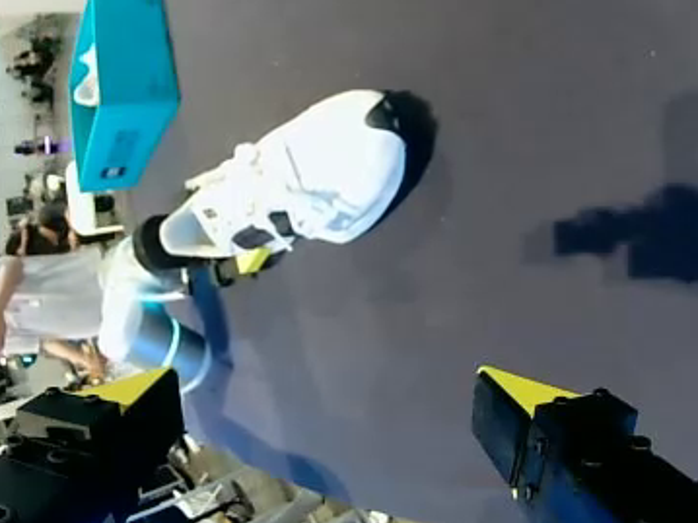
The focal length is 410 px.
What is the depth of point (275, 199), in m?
0.326
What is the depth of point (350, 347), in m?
0.401
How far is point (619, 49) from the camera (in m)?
0.180
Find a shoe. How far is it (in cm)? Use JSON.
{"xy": [321, 179], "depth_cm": 30.1}
